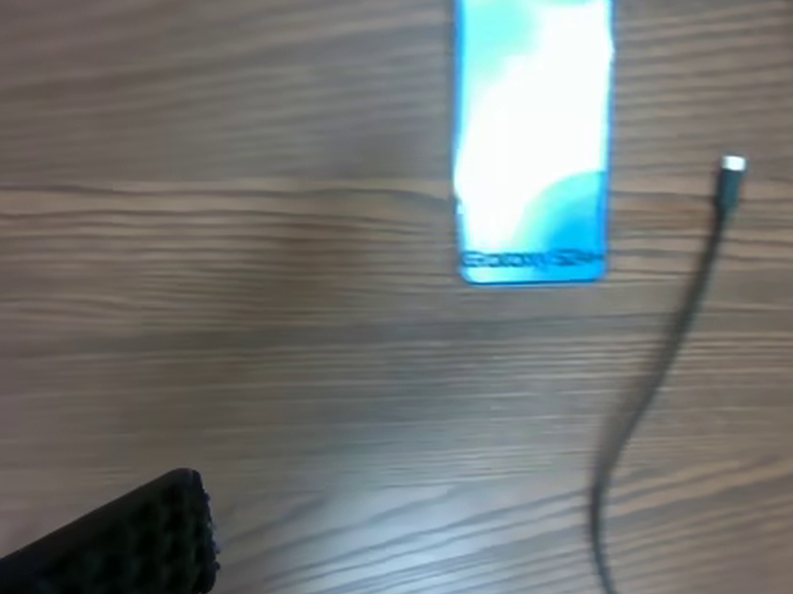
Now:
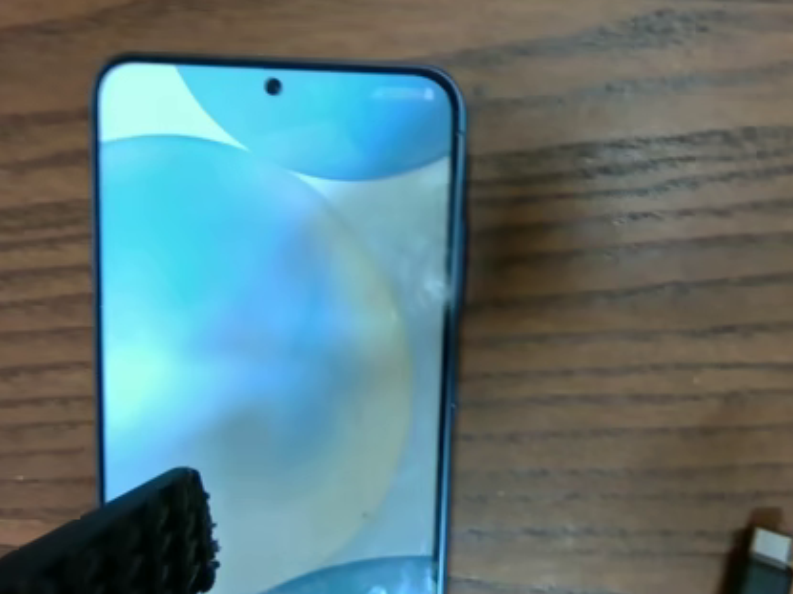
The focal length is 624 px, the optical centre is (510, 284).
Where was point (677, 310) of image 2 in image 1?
[690, 65]
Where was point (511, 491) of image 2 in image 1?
[627, 149]
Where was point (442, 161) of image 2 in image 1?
out of view
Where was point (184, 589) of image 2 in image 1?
on the gripper
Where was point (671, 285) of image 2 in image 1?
[688, 54]
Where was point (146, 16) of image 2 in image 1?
out of view
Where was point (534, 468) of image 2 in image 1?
[636, 138]
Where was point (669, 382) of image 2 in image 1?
[689, 96]
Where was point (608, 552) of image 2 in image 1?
[668, 174]
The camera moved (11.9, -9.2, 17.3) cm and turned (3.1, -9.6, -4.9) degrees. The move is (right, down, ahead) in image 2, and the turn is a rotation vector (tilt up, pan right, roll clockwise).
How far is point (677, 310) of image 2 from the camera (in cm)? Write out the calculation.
Same point in image 1: (690, 65)
Lens distortion: small
Corrected for the turn = (690, 65) rotated by (-3.1, 9.6, 4.9) degrees = (824, 110)
Shift in y = 110 - 310 = -200 px
Pixels from centre = 110 - 284 = -174 px
Depth = (focal length · move down - pixels from centre · move ahead) / shift = (624 · (-9.2) - (-174) · 17.3) / (-200) = (-5740.8 - (-3010.2)) / (-200) = -2730.6 / (-200) = 13.7 cm
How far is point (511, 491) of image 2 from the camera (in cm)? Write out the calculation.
Same point in image 1: (627, 149)
Lens distortion: small
Corrected for the turn = (627, 149) rotated by (-3.1, 9.6, 4.9) degrees = (748, 194)
Shift in y = 194 - 491 = -297 px
Pixels from centre = 194 - 284 = -90 px
Depth = (focal length · move down - pixels from centre · move ahead) / shift = (624 · (-9.2) - (-90) · 17.3) / (-297) = (-5740.8 - (-1557)) / (-297) = -4183.8 / (-297) = 14.1 cm
